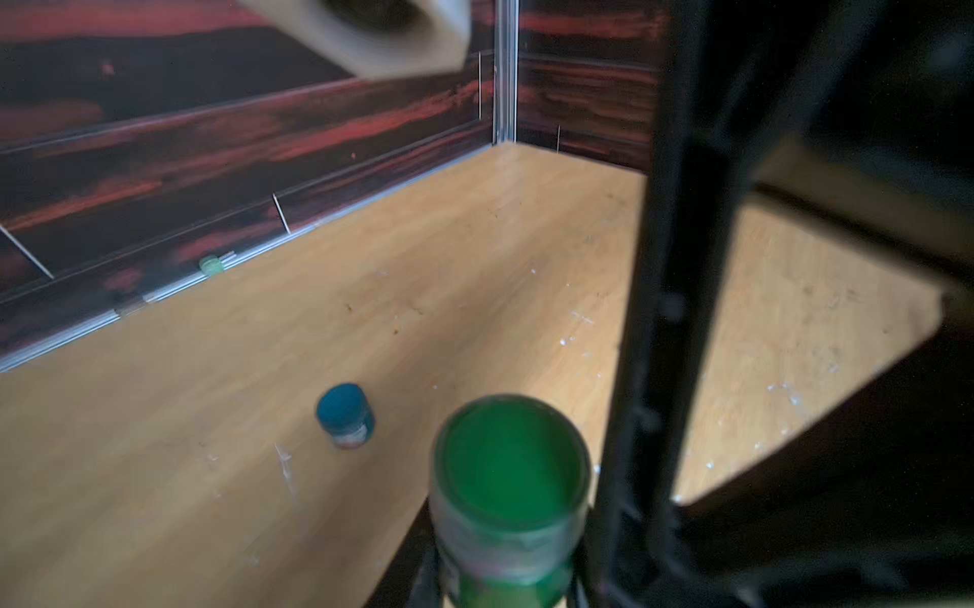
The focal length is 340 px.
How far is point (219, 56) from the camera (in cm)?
36.0
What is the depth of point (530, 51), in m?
0.66
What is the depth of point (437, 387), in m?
0.29
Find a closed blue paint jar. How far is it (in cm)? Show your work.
Position in the image: (345, 415)
Opposite edges: (332, 388), (360, 445)
Size in the image = √((360 - 332)² + (445 - 388)²) = 64 px
Real size ≈ 4.4 cm
Depth = focal length · real size / size in the image = 340 · 4.4 / 64 = 23.4 cm
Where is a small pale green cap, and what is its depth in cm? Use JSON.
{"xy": [211, 265], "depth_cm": 42.6}
